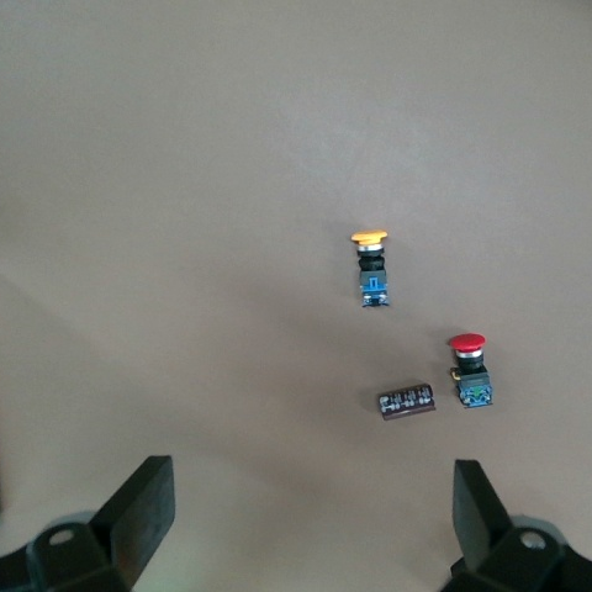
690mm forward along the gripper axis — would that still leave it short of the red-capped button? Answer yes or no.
No.
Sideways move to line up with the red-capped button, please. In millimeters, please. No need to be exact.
150mm right.
